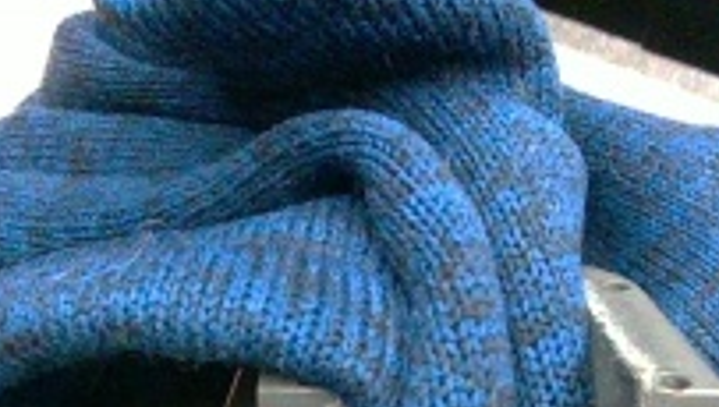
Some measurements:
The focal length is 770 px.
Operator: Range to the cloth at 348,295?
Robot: 81 mm
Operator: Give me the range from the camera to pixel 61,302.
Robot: 81 mm
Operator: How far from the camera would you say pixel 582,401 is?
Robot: 84 mm
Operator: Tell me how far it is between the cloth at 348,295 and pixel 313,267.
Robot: 5 mm
